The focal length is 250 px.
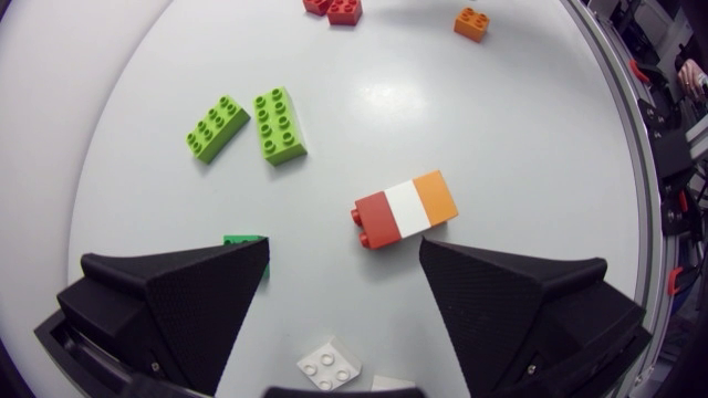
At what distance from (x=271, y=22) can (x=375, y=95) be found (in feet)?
0.624

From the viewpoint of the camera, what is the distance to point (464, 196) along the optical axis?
170mm

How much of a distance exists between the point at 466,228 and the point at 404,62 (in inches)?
6.21

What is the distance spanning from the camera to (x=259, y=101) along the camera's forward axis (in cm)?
20.5

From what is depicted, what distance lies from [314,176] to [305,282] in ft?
0.268

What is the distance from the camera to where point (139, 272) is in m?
0.042

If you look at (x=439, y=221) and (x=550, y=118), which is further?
(x=550, y=118)

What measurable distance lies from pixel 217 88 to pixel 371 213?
8.97 inches

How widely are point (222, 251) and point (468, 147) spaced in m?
0.182

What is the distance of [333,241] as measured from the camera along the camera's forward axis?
178 millimetres

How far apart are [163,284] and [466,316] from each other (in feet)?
0.299

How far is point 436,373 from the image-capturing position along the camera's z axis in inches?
5.26

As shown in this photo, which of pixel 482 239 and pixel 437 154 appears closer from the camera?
pixel 482 239

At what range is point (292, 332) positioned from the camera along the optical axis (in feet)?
0.532

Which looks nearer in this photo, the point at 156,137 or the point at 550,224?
the point at 550,224

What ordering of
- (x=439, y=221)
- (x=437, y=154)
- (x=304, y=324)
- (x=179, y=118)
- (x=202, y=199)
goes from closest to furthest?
(x=439, y=221)
(x=304, y=324)
(x=437, y=154)
(x=202, y=199)
(x=179, y=118)

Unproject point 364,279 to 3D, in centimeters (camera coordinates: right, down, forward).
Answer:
(1.6, 7.0, 16.6)

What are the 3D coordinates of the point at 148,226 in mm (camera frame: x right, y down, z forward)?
(-214, 51, 215)

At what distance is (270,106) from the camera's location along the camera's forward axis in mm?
202

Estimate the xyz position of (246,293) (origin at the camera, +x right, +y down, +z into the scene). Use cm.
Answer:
(-3.9, 4.6, 8.9)

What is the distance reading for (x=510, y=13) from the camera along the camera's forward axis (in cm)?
21.8

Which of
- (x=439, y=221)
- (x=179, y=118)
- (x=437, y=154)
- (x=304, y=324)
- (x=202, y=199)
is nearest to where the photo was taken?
(x=439, y=221)

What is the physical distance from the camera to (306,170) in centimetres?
19.9
